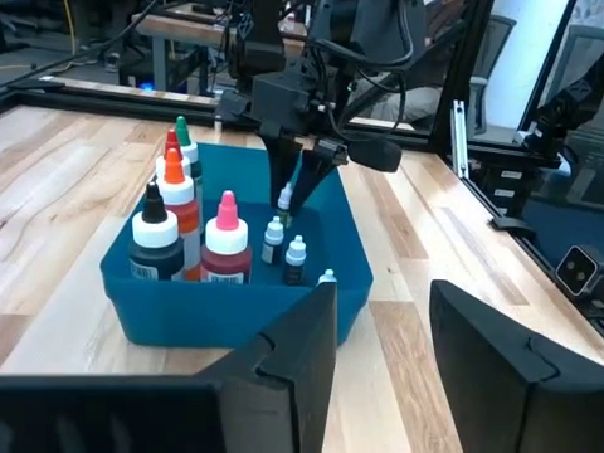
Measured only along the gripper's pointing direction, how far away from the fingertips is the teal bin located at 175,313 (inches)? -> 5.8 in
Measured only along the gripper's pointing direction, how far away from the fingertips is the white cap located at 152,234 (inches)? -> 5.8 in
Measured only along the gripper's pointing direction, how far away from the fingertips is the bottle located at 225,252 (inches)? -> 6.0 in
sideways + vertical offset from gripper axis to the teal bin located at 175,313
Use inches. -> left 5.2 in, then down 3.7 in
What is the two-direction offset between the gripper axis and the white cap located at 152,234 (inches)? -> left 5.4 in, then down 1.4 in
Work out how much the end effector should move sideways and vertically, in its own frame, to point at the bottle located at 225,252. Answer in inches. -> left 3.7 in, then down 2.0 in
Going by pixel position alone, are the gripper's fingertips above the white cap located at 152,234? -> no
